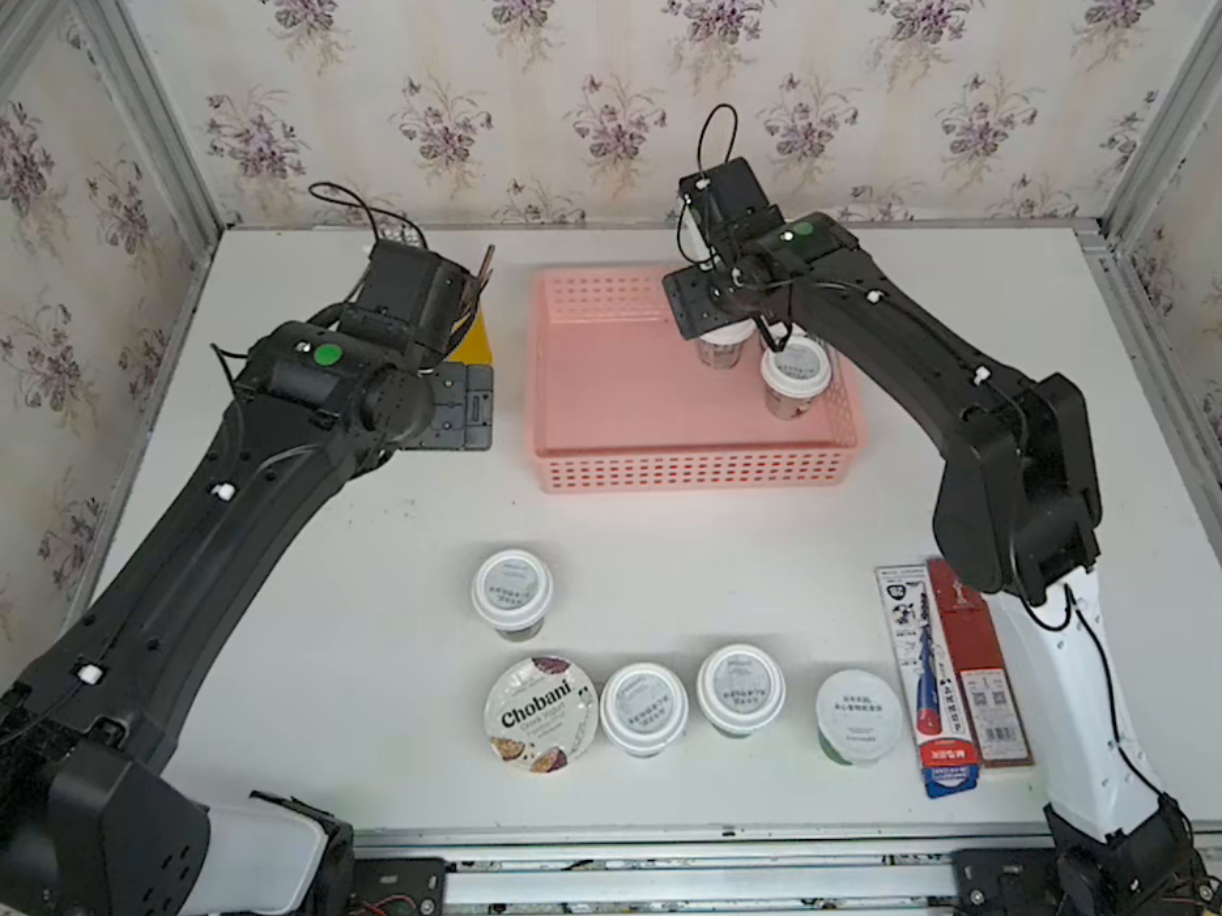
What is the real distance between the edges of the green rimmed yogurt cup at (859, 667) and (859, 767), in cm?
7.7
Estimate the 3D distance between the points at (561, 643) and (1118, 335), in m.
0.735
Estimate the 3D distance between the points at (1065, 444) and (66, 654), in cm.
55.3
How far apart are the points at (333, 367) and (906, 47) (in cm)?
81.3
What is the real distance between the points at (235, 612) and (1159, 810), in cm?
61.7
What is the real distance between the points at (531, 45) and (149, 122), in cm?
44.8
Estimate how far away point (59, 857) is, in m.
0.396
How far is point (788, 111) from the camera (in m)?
1.160
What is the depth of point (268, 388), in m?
0.520
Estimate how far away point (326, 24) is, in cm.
104.6
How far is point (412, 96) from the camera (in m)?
1.120
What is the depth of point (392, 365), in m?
0.554
